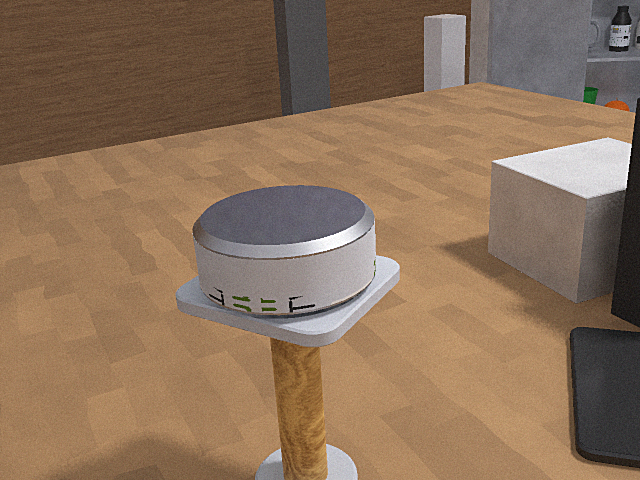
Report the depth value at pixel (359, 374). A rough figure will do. About 484 mm
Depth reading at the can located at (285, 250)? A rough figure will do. About 285 mm
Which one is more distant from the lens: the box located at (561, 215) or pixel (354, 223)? The box located at (561, 215)
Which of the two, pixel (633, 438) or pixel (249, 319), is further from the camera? Pixel (633, 438)
